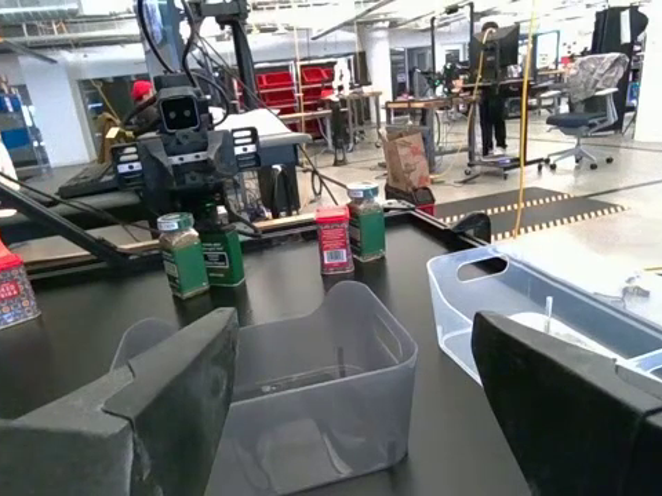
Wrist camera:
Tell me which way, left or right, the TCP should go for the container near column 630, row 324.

Right

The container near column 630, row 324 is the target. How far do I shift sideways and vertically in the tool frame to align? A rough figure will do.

27 centimetres right, 14 centimetres down

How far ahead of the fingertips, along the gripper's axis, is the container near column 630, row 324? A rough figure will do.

Around 25 centimetres

